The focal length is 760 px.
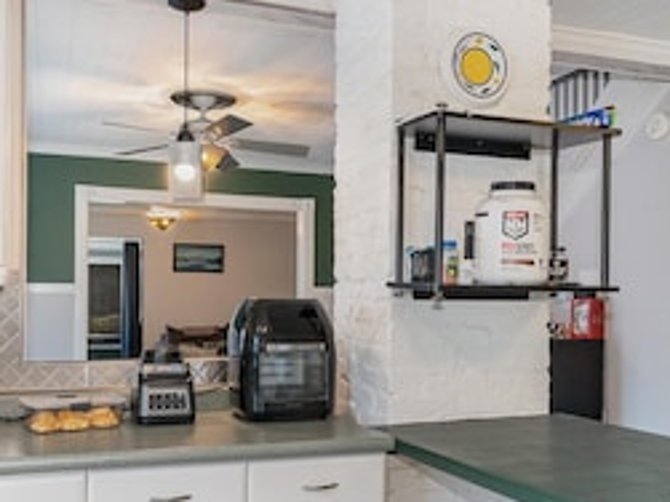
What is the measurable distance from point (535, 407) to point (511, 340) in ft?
0.77

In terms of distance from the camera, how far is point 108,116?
3.72m

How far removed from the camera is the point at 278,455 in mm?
1870

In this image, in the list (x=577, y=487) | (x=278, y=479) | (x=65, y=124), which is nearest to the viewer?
(x=577, y=487)

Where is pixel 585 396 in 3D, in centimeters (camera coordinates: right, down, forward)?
(123, 73, 371)

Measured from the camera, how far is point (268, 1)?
259cm

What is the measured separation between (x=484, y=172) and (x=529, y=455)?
968 millimetres

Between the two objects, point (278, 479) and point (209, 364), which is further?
point (209, 364)

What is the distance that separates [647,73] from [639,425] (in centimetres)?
163

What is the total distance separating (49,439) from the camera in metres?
1.89

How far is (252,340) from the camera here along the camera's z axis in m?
2.18

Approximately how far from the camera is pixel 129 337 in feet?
8.64

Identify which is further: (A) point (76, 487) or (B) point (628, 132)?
(B) point (628, 132)

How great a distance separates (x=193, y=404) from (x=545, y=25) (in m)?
1.63

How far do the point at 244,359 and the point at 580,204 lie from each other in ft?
8.54

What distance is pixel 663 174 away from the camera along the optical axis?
362 cm

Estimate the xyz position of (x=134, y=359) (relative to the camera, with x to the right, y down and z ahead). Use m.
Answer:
(-0.68, 0.38, 2.54)

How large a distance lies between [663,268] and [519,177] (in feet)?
4.88

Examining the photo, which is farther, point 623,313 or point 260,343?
point 623,313

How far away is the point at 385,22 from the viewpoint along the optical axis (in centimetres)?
232

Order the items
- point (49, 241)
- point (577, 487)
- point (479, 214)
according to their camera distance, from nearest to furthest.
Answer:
point (577, 487), point (479, 214), point (49, 241)

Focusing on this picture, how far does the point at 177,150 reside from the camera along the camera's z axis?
121 inches

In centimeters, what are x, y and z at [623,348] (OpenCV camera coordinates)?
(143, 50, 379)
